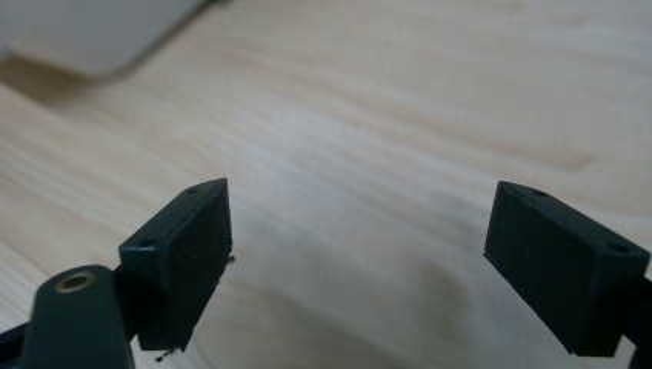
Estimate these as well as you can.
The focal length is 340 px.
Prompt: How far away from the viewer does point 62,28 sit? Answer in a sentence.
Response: Along the camera's viewing axis, point 62,28 is 5.5 inches out.

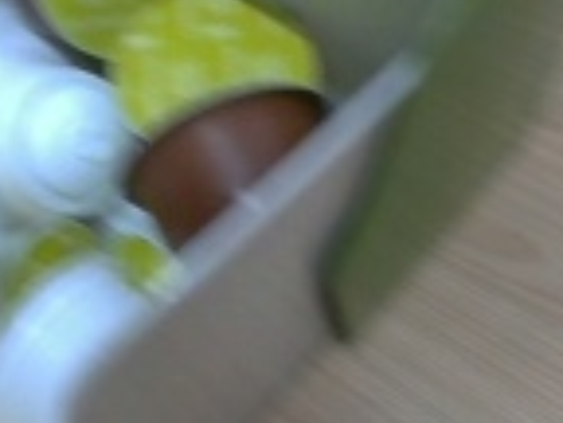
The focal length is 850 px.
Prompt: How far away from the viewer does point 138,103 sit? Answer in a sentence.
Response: Along the camera's viewing axis, point 138,103 is 8.6 inches out.

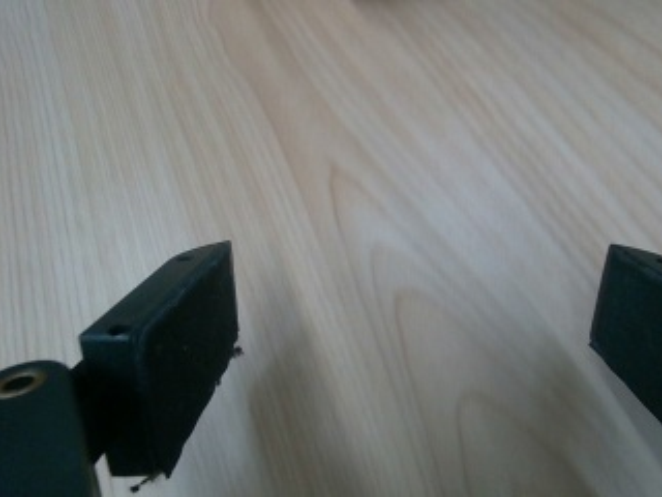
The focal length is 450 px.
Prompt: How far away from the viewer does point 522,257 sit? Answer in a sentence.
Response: Along the camera's viewing axis, point 522,257 is 4.7 inches out.

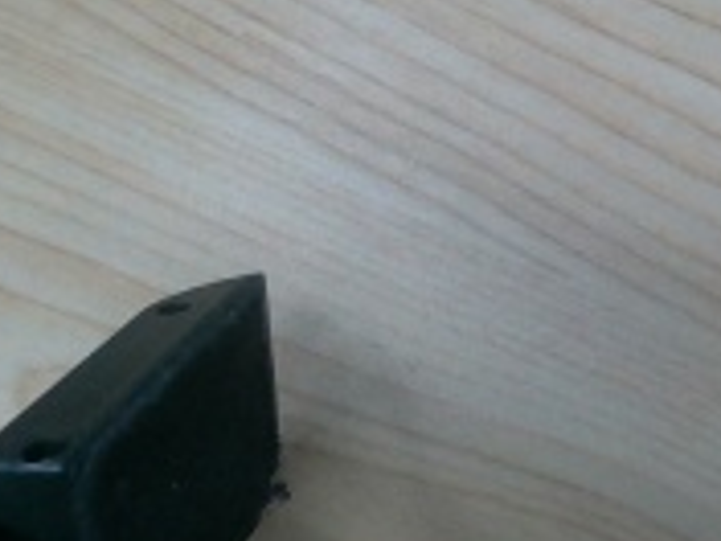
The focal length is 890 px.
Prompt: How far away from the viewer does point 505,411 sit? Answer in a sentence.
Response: Along the camera's viewing axis, point 505,411 is 4.1 inches out.

